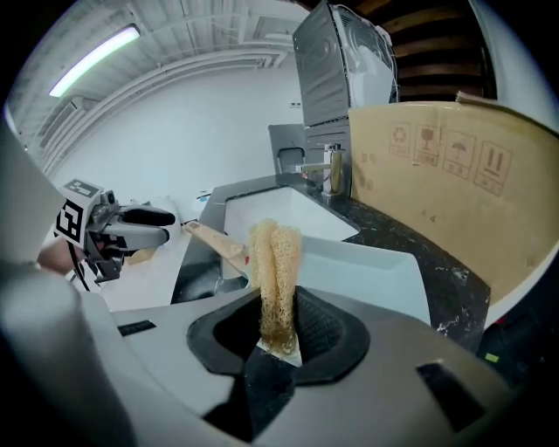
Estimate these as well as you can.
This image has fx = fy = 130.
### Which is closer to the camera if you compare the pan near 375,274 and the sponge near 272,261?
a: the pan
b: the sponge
b

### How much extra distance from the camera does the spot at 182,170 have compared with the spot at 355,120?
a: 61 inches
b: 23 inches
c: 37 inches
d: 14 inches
a

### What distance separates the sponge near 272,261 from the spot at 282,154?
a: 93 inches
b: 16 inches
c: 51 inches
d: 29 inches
a

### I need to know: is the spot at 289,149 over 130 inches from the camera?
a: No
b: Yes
a

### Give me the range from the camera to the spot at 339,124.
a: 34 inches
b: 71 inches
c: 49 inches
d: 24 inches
d

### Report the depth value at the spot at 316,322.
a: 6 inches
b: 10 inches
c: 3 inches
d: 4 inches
c

